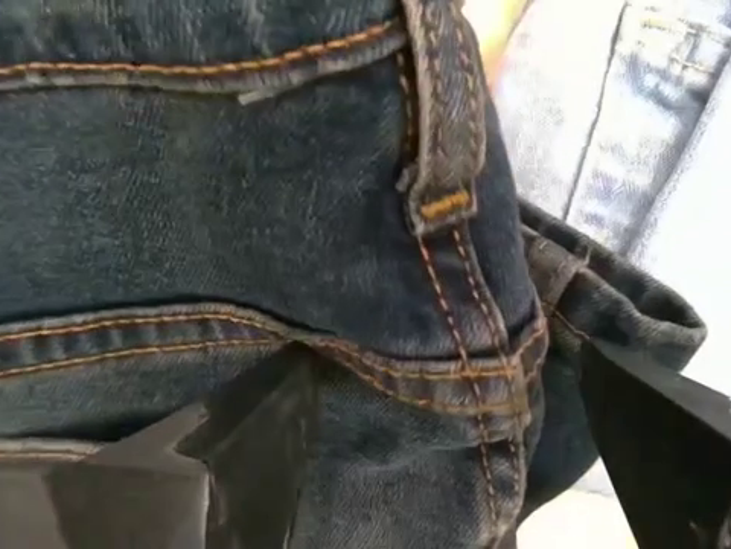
measured depth of the waistband near x=431, y=182 = 8.1 cm
distance camera to the point at x=652, y=433 = 7.7 cm
the waistband near x=431, y=182 → the point at x=512, y=471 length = 5.9 cm
viewer distance to the point at x=189, y=348 = 9.8 cm
true distance the point at x=189, y=348 to the point at x=652, y=433 = 8.4 cm
